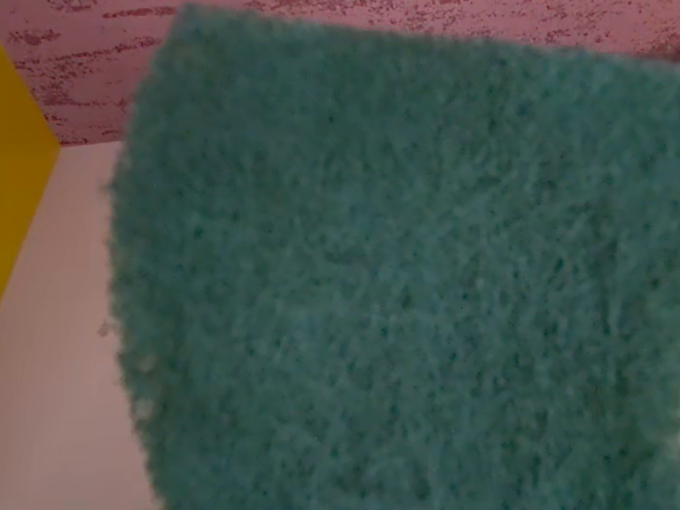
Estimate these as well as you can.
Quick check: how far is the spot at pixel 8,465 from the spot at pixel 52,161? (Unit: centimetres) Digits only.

12.4

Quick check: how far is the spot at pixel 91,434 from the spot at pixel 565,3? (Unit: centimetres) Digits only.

37.5

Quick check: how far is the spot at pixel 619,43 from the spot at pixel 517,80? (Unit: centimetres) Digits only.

42.6

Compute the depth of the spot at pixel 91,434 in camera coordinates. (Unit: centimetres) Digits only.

18.5

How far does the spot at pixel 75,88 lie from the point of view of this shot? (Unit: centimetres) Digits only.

45.4

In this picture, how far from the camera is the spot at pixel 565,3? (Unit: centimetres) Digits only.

39.6

